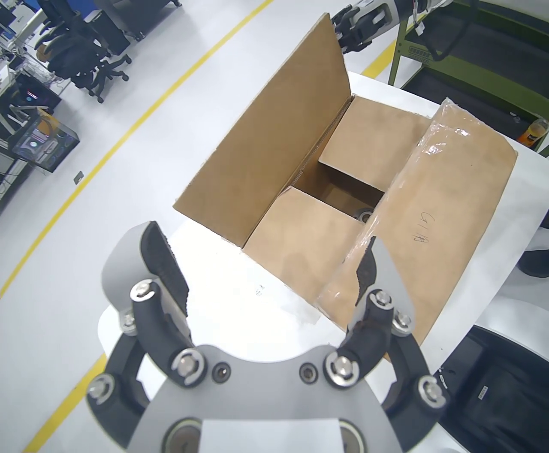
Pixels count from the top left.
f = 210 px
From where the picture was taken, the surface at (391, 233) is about 24.0 cm away.
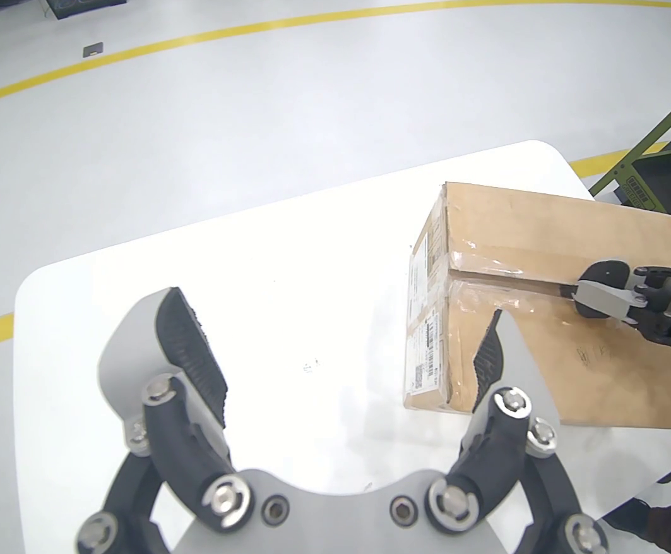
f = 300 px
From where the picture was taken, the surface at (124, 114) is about 143.8 cm away.
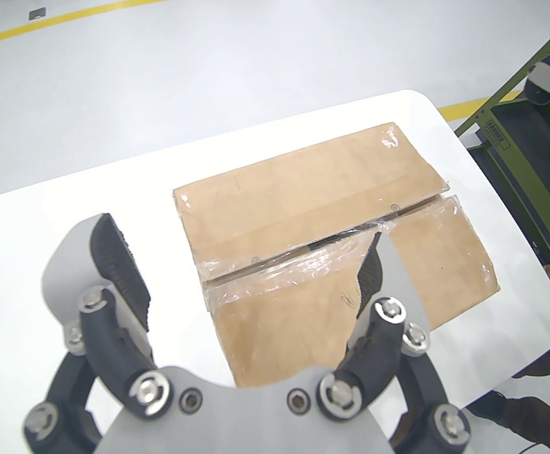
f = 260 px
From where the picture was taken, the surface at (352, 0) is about 179.1 cm away.
